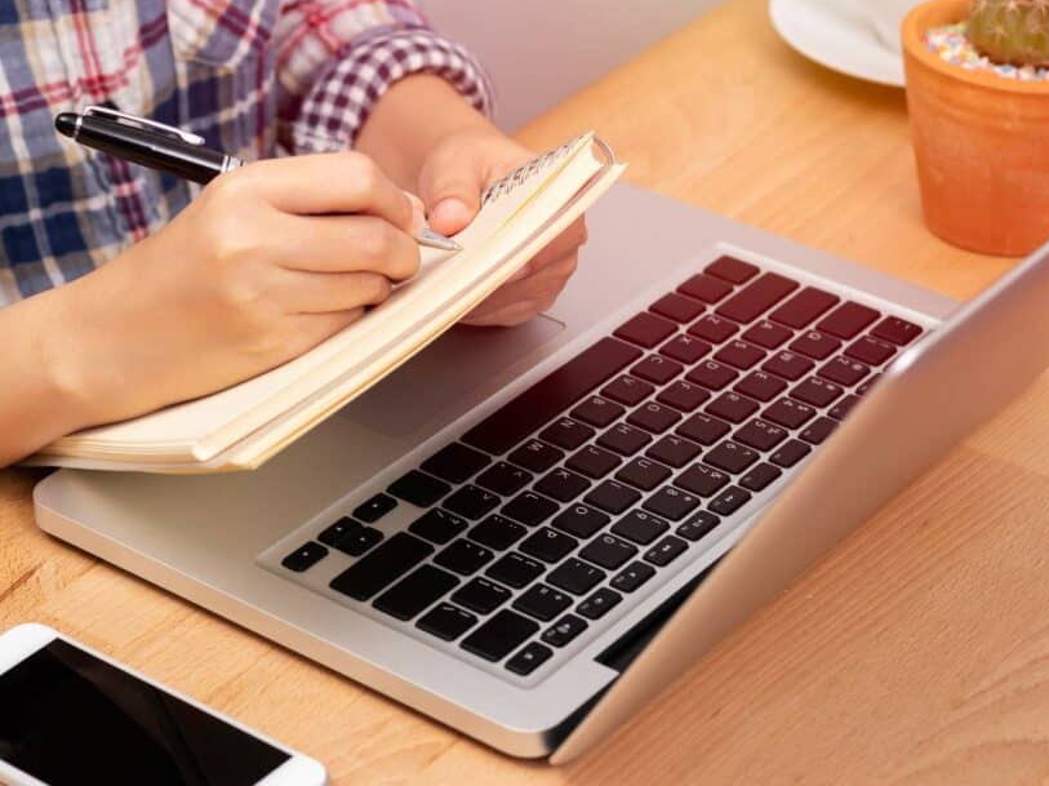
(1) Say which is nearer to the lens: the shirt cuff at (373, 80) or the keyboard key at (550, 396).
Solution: The keyboard key
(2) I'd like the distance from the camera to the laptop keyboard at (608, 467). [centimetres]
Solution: 86.7 centimetres
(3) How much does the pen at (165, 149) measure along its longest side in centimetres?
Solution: 14.6 centimetres
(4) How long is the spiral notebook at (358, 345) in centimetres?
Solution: 21.4 centimetres
